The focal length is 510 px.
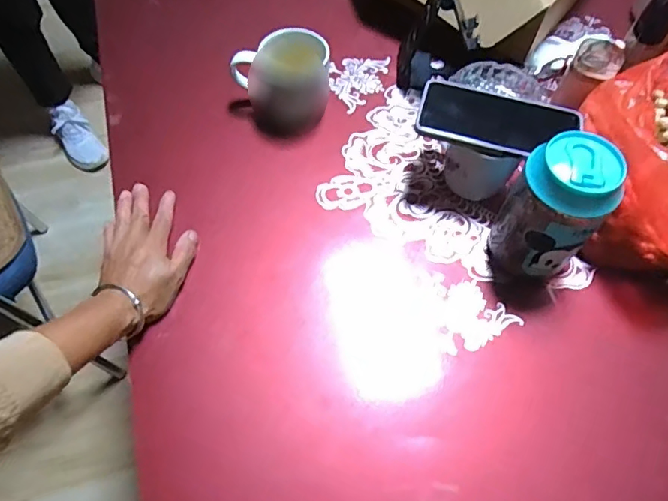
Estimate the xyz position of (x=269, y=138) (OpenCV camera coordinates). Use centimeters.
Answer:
(-7.8, -13.7, 62.0)

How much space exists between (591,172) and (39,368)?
0.451 meters

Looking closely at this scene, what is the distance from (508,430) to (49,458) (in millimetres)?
1113

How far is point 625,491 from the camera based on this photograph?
43.4 cm

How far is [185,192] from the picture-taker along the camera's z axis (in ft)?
1.872

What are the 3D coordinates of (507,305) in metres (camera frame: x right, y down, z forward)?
(0.176, 0.056, 0.513)

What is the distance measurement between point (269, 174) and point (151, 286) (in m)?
0.195

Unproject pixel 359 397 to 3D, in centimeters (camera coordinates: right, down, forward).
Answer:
(2.3, 13.3, 45.9)

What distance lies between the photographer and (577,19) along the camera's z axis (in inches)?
29.28

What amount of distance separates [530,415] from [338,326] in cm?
19.2

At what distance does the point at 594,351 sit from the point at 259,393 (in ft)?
1.061

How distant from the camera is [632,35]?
66.0cm

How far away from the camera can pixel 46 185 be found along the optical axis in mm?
1548

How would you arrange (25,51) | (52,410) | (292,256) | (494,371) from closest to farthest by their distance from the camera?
(494,371), (292,256), (52,410), (25,51)

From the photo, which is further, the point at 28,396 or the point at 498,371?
the point at 498,371

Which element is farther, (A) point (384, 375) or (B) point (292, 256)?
(B) point (292, 256)

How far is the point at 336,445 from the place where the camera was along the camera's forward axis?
441 millimetres

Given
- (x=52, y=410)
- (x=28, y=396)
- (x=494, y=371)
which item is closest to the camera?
(x=28, y=396)

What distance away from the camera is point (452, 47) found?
2.230 ft

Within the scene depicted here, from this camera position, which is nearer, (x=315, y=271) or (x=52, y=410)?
(x=315, y=271)

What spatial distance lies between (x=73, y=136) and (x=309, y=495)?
1.531m

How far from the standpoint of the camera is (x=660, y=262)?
19.85 inches

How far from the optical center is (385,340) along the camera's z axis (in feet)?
1.604
